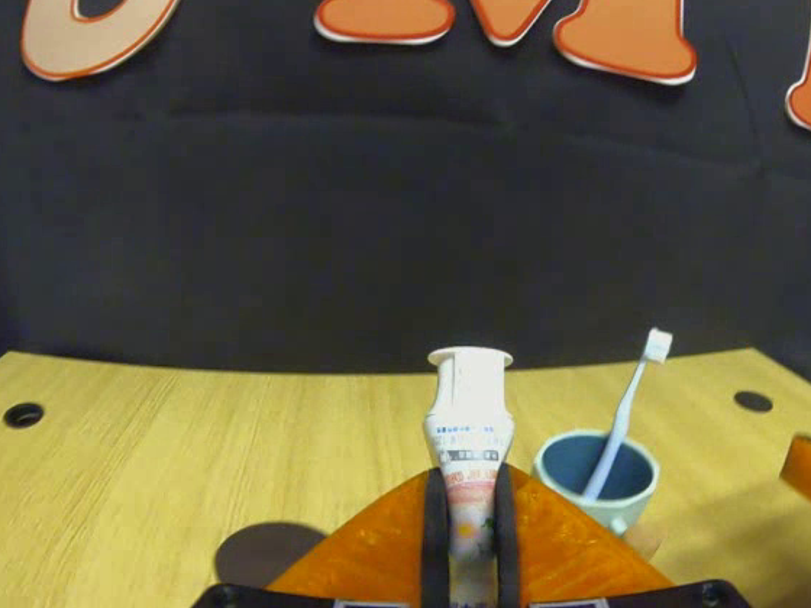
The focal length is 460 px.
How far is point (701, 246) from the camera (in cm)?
56.3
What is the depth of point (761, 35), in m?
0.444
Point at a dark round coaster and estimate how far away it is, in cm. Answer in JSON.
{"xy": [268, 545], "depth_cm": 29.0}
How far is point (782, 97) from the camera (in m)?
0.494
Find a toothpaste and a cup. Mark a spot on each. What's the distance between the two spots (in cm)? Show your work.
Toothpaste: pixel (467, 419), depth ~ 13.4 cm
Cup: pixel (569, 450), depth ~ 30.7 cm
Difference in the image plane ~ 11.5 cm
Depth difference = 30.7 - 13.4 = 17.3 cm
Distance = sqrt(difference in the image plane**2 + depth difference**2) = sqrt(11.5**2 + 17.3**2) = 20.8 cm
